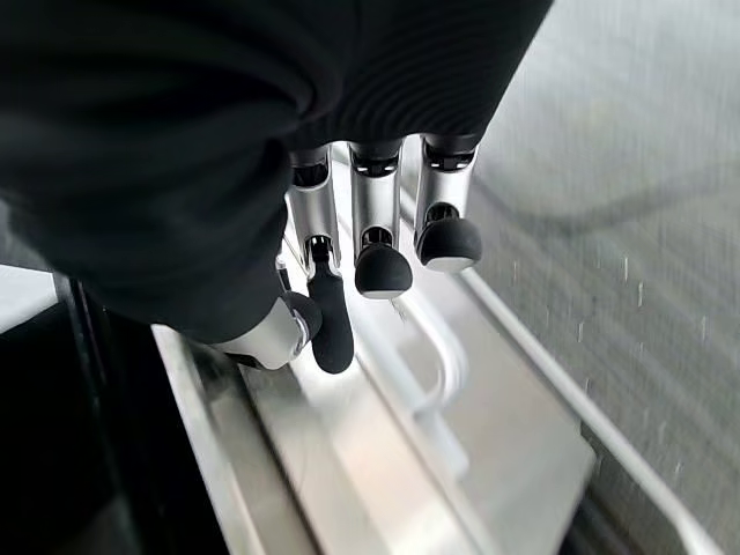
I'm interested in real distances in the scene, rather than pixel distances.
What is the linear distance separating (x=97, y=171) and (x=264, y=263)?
0.115 ft

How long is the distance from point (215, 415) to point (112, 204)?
0.134m

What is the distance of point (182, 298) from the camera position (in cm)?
6.8

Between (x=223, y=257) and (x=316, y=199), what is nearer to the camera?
(x=223, y=257)

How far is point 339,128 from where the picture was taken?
0.248 ft

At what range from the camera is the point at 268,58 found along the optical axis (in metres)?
0.047

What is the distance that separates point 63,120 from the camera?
0.039 meters

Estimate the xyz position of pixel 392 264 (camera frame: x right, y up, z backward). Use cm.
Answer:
(1.5, 1.2, -13.7)

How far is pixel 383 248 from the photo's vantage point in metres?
0.141

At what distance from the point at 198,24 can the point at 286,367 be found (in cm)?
16.5

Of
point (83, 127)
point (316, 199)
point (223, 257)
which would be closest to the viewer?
point (83, 127)

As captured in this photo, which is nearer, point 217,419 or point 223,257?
point 223,257

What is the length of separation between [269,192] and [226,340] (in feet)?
0.138

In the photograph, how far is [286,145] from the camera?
72 millimetres

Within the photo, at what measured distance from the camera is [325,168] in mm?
136

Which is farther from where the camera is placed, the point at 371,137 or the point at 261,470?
the point at 261,470

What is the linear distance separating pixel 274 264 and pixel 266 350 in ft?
0.103

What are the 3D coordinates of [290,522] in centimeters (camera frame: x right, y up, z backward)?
(-2.6, -9.6, -15.5)

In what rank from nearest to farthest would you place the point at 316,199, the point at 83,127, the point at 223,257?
the point at 83,127
the point at 223,257
the point at 316,199

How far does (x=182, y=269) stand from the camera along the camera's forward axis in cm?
6.1

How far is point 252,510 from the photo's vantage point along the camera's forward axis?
14.9 centimetres

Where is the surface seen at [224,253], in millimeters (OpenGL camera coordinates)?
(-22, 7, -63)
